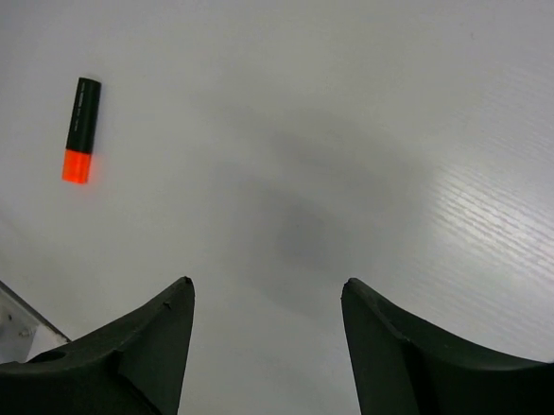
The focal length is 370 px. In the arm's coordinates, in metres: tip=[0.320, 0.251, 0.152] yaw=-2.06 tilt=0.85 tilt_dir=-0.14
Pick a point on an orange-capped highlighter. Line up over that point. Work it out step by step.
Orange-capped highlighter: at (80, 139)
Where the gripper would land: (344, 244)
Error right in the picture ≈ -0.259 m
Error up in the picture ≈ 0.099 m
Picture right, in the arm's axes = (cos(yaw), sin(yaw)) = (cos(-2.06), sin(-2.06)) = (-0.470, -0.883)
Picture up, in the arm's axes = (-sin(yaw), cos(yaw)) = (0.883, -0.470)
Move = error right × picture right + error up × picture up = -0.259 × (-0.470, -0.883) + 0.099 × (0.883, -0.470) = (0.209, 0.182) m
Goal = tip + move = (0.320, 0.251) + (0.209, 0.182) = (0.529, 0.433) m
Distance to move = √(0.209² + 0.182²) = 0.277 m
Lined up already (within 0.02 m)? 0.277 ≥ 0.02, so no
